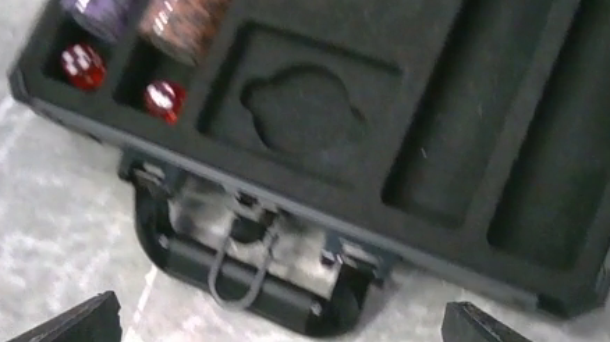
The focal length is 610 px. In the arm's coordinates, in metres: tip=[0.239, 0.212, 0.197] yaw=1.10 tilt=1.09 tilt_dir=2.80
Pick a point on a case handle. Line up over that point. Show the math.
Case handle: at (318, 316)
Where the gripper would land: (372, 339)
Gap right in the picture ~ -0.025 m
Gap up in the picture ~ 0.012 m
Picture right, in the arm's axes = (cos(yaw), sin(yaw)) = (cos(1.10), sin(1.10)) = (0.454, 0.891)
Picture up, in the arm's axes = (-sin(yaw), cos(yaw)) = (-0.891, 0.454)
Move = gap right * picture right + gap up * picture up = -0.025 * (0.454, 0.891) + 0.012 * (-0.891, 0.454) = (-0.022, -0.017) m
Target = tip + move = (0.239, 0.212) + (-0.022, -0.017) = (0.217, 0.195) m
Length of the move = sqrt((-0.022)**2 + (-0.017)**2) = 0.028 m
Lined up before the move (within 0.02 m)? 0.028 >= 0.02, so no
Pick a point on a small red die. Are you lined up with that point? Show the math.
Small red die: at (84, 66)
Where the gripper would land: (372, 339)
Gap right in the picture ~ -0.154 m
Gap up in the picture ~ 0.153 m
Picture right, in the arm's axes = (cos(yaw), sin(yaw)) = (cos(1.10), sin(1.10)) = (0.454, 0.891)
Picture up, in the arm's axes = (-sin(yaw), cos(yaw)) = (-0.891, 0.454)
Move = gap right * picture right + gap up * picture up = -0.154 * (0.454, 0.891) + 0.153 * (-0.891, 0.454) = (-0.206, -0.068) m
Target = tip + move = (0.239, 0.212) + (-0.206, -0.068) = (0.033, 0.144) m
Length of the move = sqrt((-0.206)**2 + (-0.068)**2) = 0.217 m
Lined up (within 0.02 m)? 0.217 >= 0.02, so no
